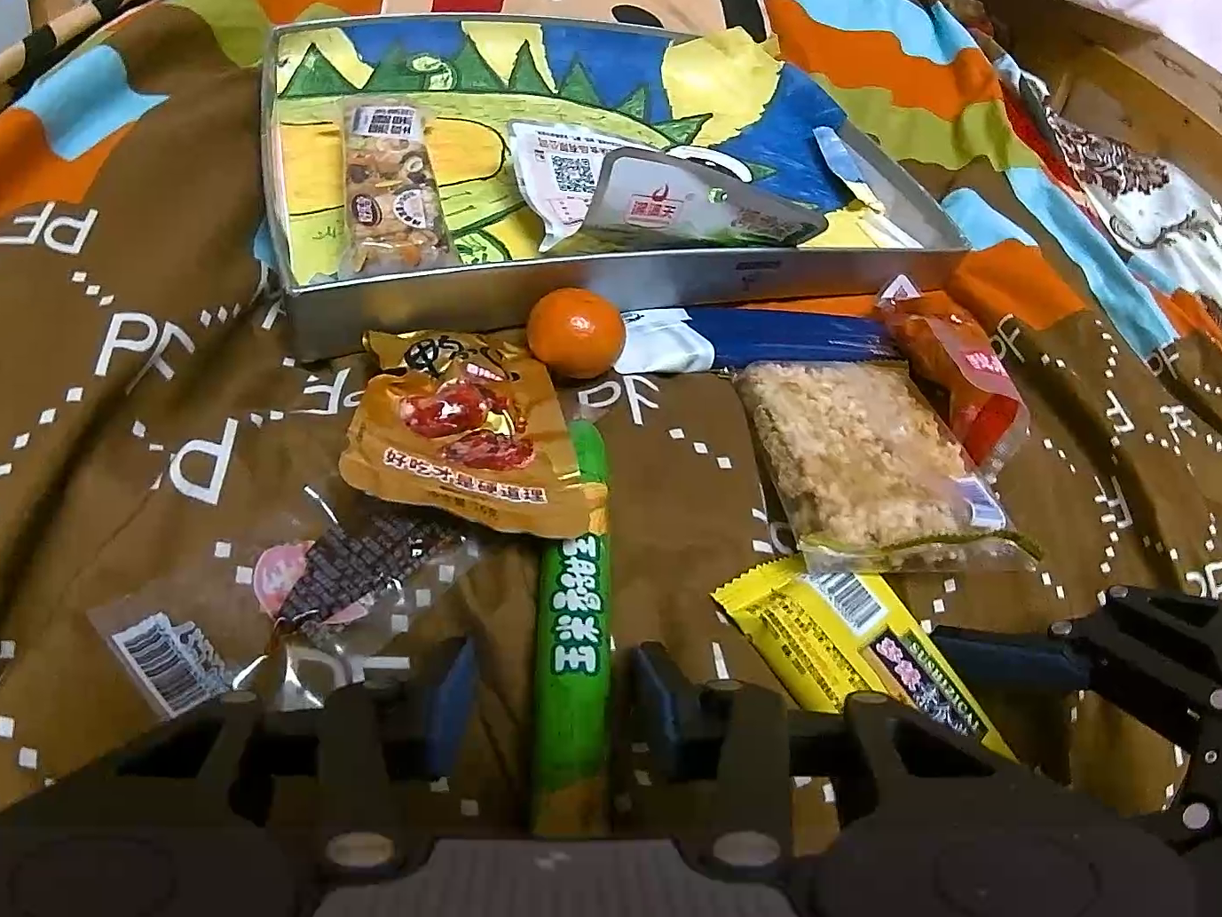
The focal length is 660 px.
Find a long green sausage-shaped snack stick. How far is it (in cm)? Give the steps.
Location: (572, 620)
Opposite edges: (535, 676), (609, 677)
Size in pixels = sqrt((609 - 535)^2 + (677 - 676)^2) = 74 px
Actual size: about 1.7 cm
Depth = focal length * actual size / size in pixels = 660 * 1.7 / 74 = 15.2 cm
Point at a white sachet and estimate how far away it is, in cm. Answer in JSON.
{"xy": [692, 208], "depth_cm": 22.4}
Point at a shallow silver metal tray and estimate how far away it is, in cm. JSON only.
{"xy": [639, 288], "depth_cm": 24.4}
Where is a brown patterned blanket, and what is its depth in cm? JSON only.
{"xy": [18, 434], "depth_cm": 12.4}
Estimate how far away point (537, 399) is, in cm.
20.4
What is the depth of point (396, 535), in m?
0.162
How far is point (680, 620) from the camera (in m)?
0.168
